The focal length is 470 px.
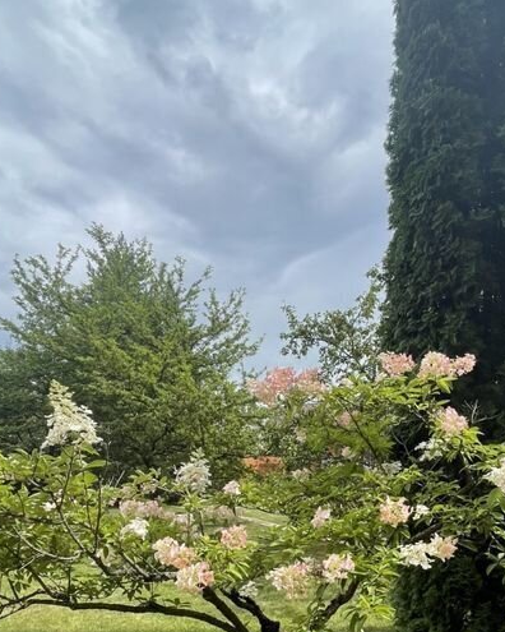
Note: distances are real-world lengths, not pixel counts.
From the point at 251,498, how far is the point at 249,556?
76cm

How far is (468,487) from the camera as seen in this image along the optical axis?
2.42 meters

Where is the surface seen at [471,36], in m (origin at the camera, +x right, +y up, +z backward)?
(1.87, 2.32, -4.19)

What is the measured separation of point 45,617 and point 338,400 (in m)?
5.36

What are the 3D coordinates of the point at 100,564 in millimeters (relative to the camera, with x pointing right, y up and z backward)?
(-750, -1242, -2238)

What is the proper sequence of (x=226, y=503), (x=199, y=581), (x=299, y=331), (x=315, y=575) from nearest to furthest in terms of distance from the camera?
(x=199, y=581), (x=315, y=575), (x=226, y=503), (x=299, y=331)

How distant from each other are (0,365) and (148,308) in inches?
168

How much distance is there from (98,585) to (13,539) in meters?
0.65

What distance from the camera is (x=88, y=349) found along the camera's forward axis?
11613 mm

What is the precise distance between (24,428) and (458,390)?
10.6 metres

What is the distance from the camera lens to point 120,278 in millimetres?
14079

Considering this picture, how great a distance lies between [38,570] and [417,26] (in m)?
5.12

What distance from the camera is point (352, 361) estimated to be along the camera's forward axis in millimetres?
6960

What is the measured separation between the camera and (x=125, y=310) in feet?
39.6

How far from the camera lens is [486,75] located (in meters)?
4.16

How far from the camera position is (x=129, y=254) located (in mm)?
14834

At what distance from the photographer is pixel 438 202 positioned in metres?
3.89

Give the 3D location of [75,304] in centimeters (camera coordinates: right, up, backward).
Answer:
(-478, 18, -1322)

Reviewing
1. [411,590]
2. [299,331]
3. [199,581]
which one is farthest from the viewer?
[299,331]

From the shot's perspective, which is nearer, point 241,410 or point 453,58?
point 453,58

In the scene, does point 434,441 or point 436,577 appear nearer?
point 434,441

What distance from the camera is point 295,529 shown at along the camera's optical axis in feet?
7.64
